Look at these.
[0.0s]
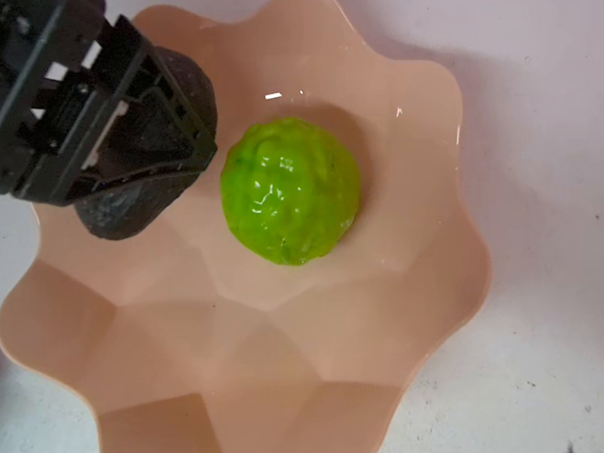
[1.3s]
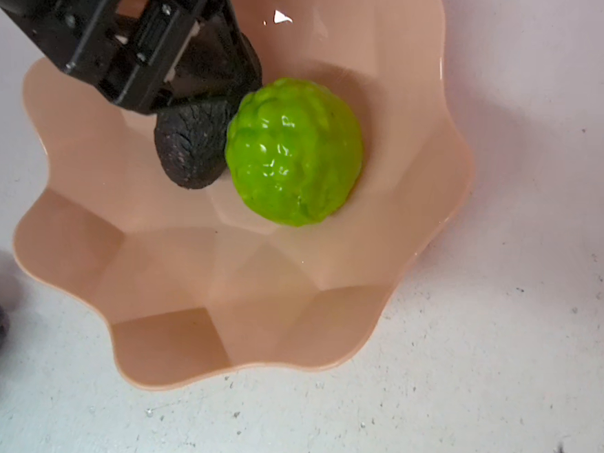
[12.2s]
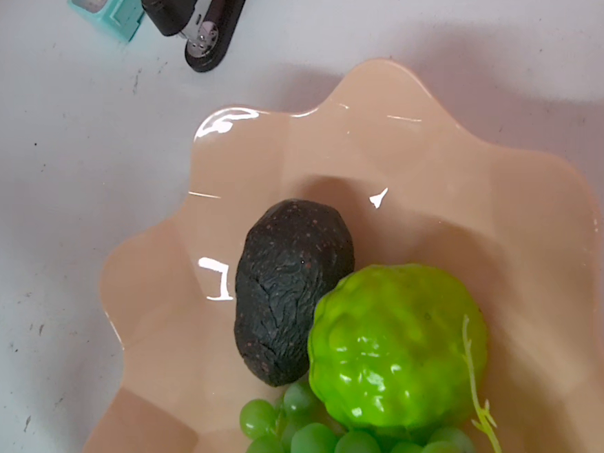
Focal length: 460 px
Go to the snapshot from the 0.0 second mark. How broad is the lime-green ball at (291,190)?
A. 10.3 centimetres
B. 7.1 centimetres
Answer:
B
